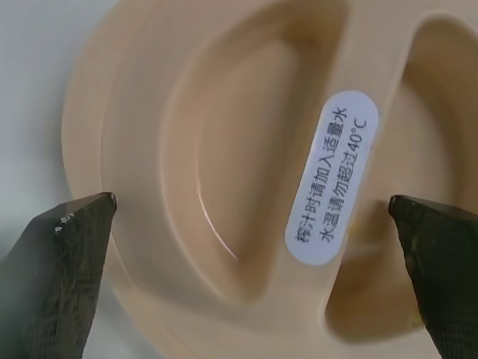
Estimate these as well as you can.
### How long is the small white label at its longest point? Give it in m.
0.038 m

### What's the distance to the pale orange round lid from the camera position? Give it in m.
0.101 m

### Please work out how wide the small white label is. Give it in m.
0.012 m

### distance camera the small white label
Give it in m.
0.085 m

